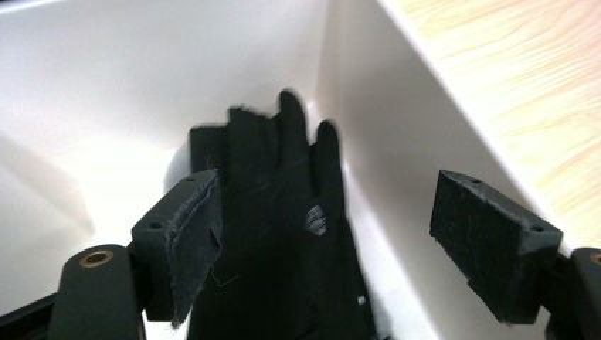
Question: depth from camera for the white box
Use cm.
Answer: 19.5 centimetres.

